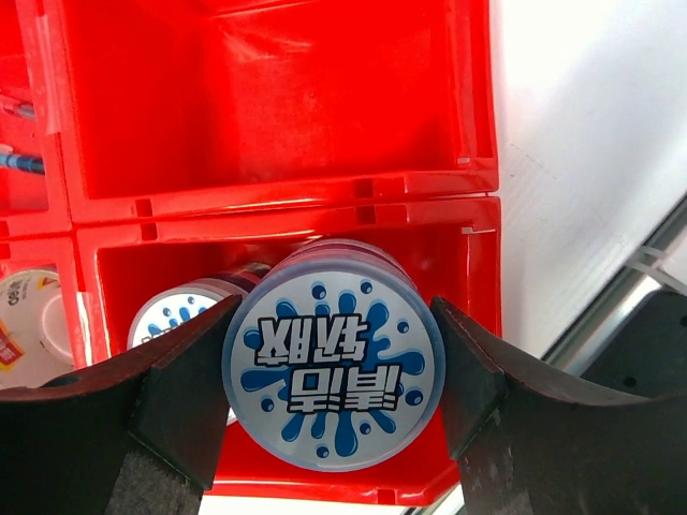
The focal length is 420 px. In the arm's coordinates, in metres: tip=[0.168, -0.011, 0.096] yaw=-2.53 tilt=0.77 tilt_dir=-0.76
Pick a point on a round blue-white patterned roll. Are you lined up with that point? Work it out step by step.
Round blue-white patterned roll: at (333, 359)
Where the gripper would land if lowered vertically: (336, 308)
Error right in the picture ≈ 0.009 m
Error up in the picture ≈ -0.004 m
Picture right, in the arm's axes = (cos(yaw), sin(yaw)) = (cos(-2.53), sin(-2.53)) = (-0.819, -0.574)
Picture up, in the arm's axes = (-sin(yaw), cos(yaw)) = (0.574, -0.819)
Move = error right × picture right + error up × picture up = 0.009 × (-0.819, -0.574) + (-0.004) × (0.574, -0.819) = (-0.010, -0.002) m
Target = tip + move = (0.168, -0.011) + (-0.010, -0.002) = (0.158, -0.013) m
Length of the move = √((-0.010)² + (-0.002)²) = 0.010 m
Lined up (within 0.02 m)? 0.010 < 0.02, so yes
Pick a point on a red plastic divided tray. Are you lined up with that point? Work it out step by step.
Red plastic divided tray: at (415, 238)
Where the gripper would land if lowered vertically: (336, 308)
Error right in the picture ≈ 0.023 m
Error up in the picture ≈ 0.018 m
Picture right, in the arm's axes = (cos(yaw), sin(yaw)) = (cos(-2.53), sin(-2.53)) = (-0.819, -0.574)
Picture up, in the arm's axes = (-sin(yaw), cos(yaw)) = (0.574, -0.819)
Move = error right × picture right + error up × picture up = 0.023 × (-0.819, -0.574) + 0.018 × (0.574, -0.819) = (-0.009, -0.028) m
Target = tip + move = (0.168, -0.011) + (-0.009, -0.028) = (0.159, -0.039) m
Length of the move = √((-0.009)² + (-0.028)²) = 0.029 m
Lined up (within 0.02 m)? 0.029 ≥ 0.02, so no
